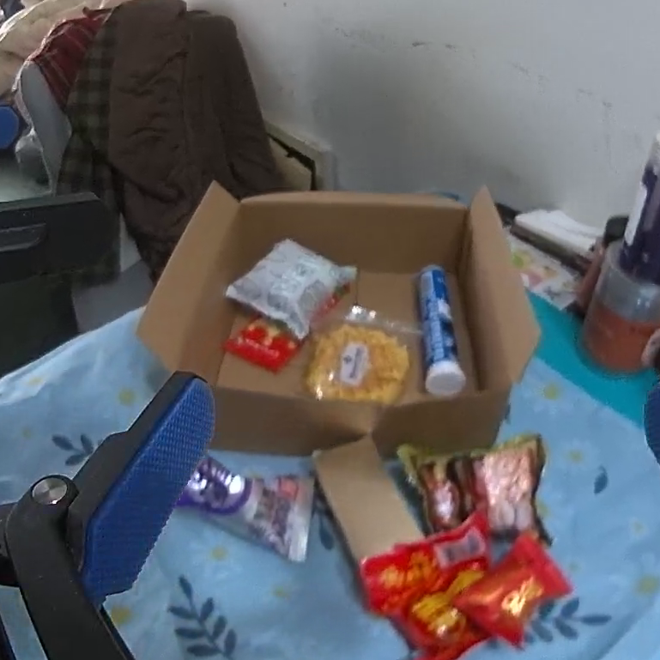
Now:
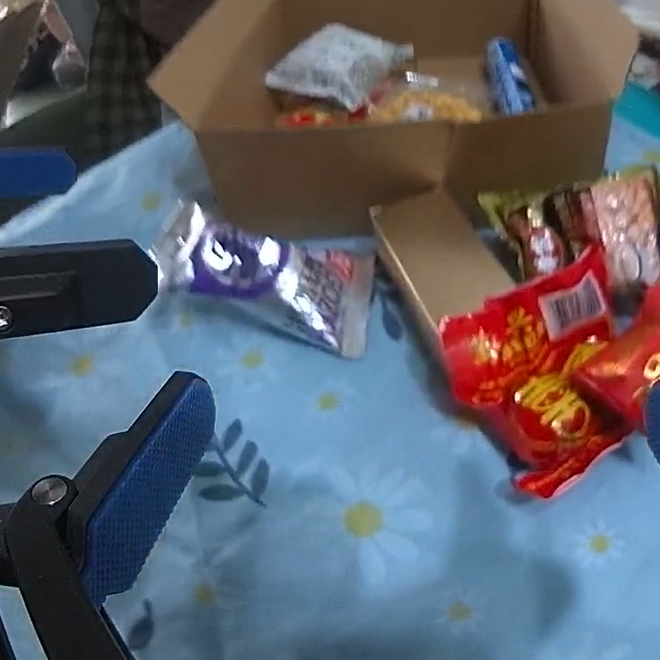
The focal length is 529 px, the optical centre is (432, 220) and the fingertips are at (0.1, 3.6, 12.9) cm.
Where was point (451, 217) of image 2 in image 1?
[375, 463]
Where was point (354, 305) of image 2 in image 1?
[298, 521]
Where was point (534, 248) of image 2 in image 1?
[436, 496]
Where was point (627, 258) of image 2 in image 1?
[506, 511]
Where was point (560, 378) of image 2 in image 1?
[444, 598]
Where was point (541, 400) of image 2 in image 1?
[430, 612]
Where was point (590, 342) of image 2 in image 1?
[471, 570]
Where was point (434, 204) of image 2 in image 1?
[363, 451]
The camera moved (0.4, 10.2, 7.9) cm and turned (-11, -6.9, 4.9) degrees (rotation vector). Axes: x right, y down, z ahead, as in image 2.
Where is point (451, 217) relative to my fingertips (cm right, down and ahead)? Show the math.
In image 1: (375, 463)
Lens distortion: too large to triangulate
Depth by eye ~ 27.4 cm
Right of the camera = (x - centre x) * depth / focal length = (451 - 432) * 27.4 / 529 = 1.0 cm
Down from the camera = (y - centre y) * depth / focal length = (217 - 220) * 27.4 / 529 = -0.2 cm
From the fingertips = (right, down, depth) - fingertips = (1.0, -0.2, 27.4) - (0.1, 3.6, 12.9) = (0.9, -3.8, 14.5) cm
Is that point where the fingertips would close? no
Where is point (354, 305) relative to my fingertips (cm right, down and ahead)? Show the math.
In image 1: (298, 521)
Lens distortion: too large to triangulate
Depth by eye ~ 26.9 cm
Right of the camera = (x - centre x) * depth / focal length = (354 - 432) * 26.9 / 529 = -4.0 cm
Down from the camera = (y - centre y) * depth / focal length = (305 - 220) * 26.9 / 529 = 4.3 cm
From the fingertips = (right, down, depth) - fingertips = (-4.0, 4.3, 26.9) - (0.1, 3.6, 12.9) = (-4.1, 0.7, 14.0) cm
Is that point where the fingertips would close? no
